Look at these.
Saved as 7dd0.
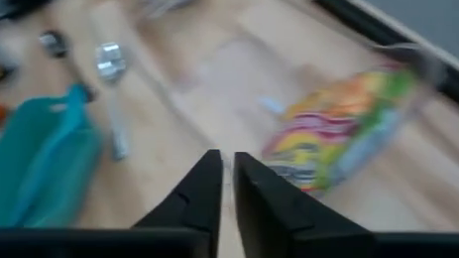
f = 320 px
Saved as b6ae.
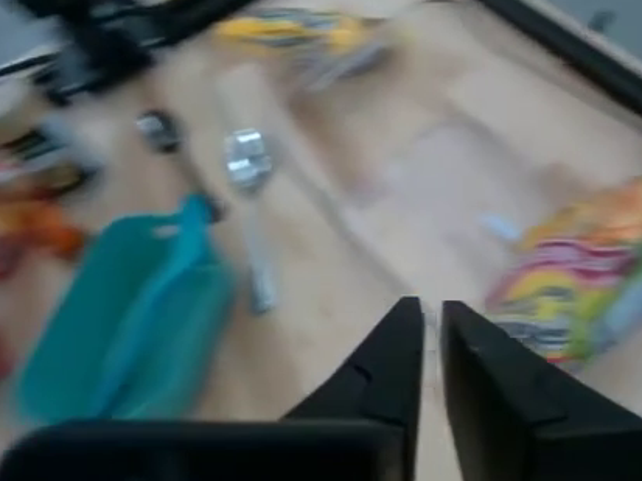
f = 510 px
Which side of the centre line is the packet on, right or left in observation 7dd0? right
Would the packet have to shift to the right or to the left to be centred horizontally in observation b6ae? left
